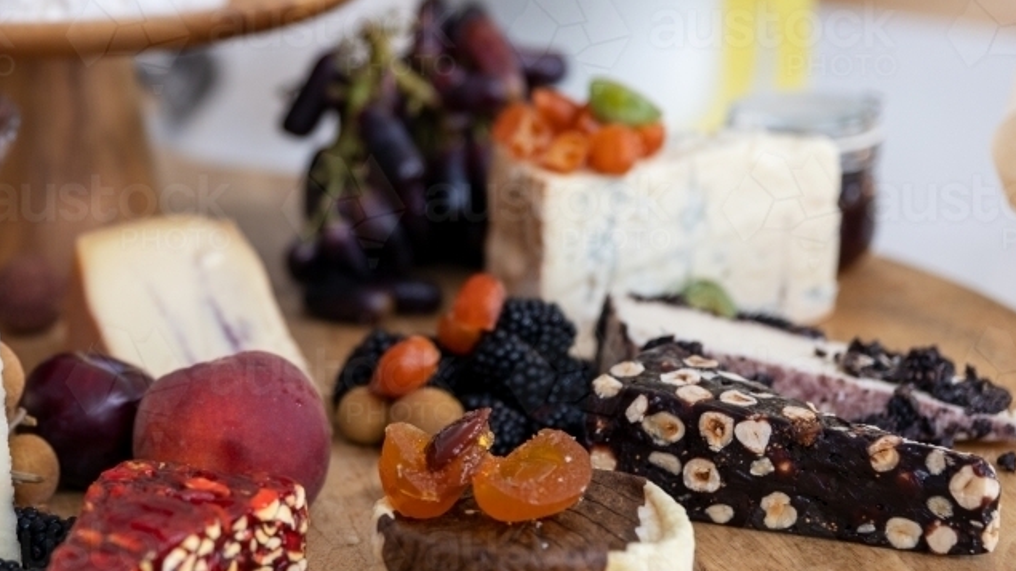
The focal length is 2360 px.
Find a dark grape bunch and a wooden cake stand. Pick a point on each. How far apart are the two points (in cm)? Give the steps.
Dark grape bunch: pixel (402, 159), depth ≈ 89.3 cm
Wooden cake stand: pixel (87, 99), depth ≈ 90.8 cm
Offset in the image plane ≈ 12.3 cm
Depth offset = 90.8 - 89.3 = 1.5 cm
Total distance = √(offset in the image plane² + depth offset²) = √(12.3² + 1.5²) = 12.4 cm
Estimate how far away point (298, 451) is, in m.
0.72
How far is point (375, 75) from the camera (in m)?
0.91
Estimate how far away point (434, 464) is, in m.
0.66
